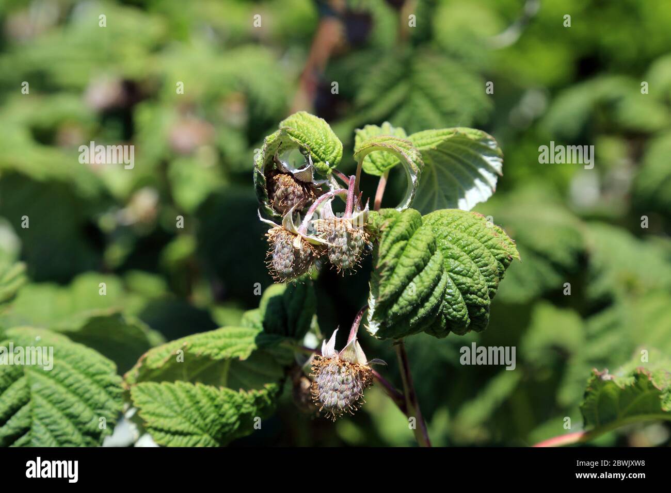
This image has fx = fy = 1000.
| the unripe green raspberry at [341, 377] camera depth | 0.245 metres |
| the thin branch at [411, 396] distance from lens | 0.264 metres |
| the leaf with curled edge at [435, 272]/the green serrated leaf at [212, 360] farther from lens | The green serrated leaf |
